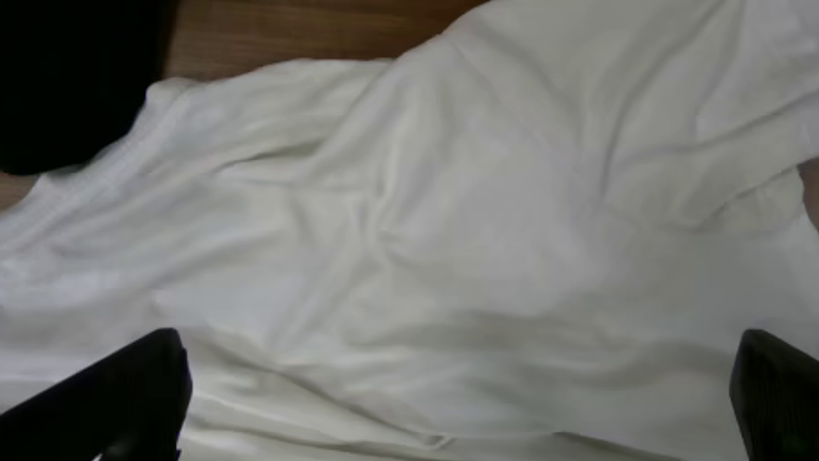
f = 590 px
Q1. In this image, is the white shirt at 461,242 less than 0.096 m from the tips of the fingers? (yes/no)
A1. no

Q2. Is the black garment at 26,63 on the gripper's right or left side?
A2. I'm going with left.

Q3. How far is the black garment at 26,63 from me, looking through this camera?
A3. 0.206 m.

Q4. In the gripper's frame, where vertically is the black garment at 26,63 compared with the gripper's line of pointing?
A4. That's 0.010 m up, gripper frame.

